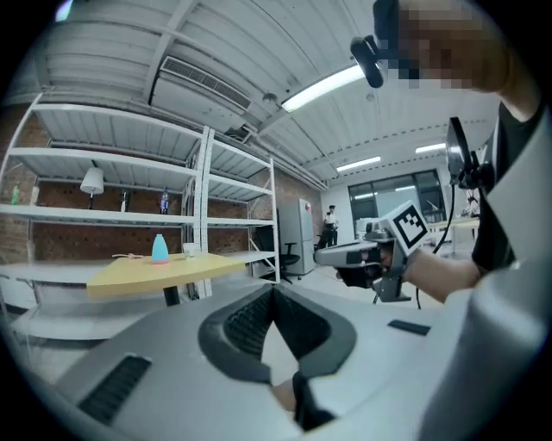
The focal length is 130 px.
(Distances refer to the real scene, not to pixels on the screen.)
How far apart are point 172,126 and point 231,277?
6.473 feet

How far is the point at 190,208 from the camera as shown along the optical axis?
1.464 metres

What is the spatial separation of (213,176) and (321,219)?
4472mm

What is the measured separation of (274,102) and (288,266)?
2.926 metres

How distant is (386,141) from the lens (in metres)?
2.233

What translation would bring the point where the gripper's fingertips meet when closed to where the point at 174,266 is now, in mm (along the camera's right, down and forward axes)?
(-440, 150, 354)

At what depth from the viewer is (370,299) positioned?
1217mm

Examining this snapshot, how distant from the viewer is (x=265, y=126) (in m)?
2.004

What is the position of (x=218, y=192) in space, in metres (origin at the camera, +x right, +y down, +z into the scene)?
(-0.737, -0.358, 1.616)

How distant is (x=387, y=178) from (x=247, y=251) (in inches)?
208.90

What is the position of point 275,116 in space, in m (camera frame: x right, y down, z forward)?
(0.013, -1.744, 1.865)

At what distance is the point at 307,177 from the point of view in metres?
3.725

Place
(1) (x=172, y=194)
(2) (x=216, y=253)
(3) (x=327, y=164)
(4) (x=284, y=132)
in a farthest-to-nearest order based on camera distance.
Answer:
(3) (x=327, y=164) → (4) (x=284, y=132) → (2) (x=216, y=253) → (1) (x=172, y=194)

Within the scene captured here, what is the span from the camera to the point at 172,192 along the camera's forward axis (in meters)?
1.312

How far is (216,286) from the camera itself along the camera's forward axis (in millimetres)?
1545

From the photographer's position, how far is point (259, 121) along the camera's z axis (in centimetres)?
205.0

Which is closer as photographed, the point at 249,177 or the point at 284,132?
the point at 249,177

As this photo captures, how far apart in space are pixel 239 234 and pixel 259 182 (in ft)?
3.859

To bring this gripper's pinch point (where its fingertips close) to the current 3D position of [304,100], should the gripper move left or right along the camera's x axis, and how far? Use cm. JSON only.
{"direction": "right", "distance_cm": 36.3}

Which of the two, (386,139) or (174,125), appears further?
(386,139)

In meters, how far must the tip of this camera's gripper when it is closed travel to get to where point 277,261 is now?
1.672

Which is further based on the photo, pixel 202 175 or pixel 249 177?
pixel 249 177

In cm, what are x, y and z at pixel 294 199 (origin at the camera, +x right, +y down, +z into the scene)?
(54.6, -56.4, 355.7)

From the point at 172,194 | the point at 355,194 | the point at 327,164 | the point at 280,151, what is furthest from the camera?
the point at 355,194

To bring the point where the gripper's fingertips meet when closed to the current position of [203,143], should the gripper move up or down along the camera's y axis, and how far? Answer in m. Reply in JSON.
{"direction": "up", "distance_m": 0.808}

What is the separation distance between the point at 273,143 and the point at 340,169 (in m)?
1.918

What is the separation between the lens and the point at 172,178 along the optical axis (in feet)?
3.501
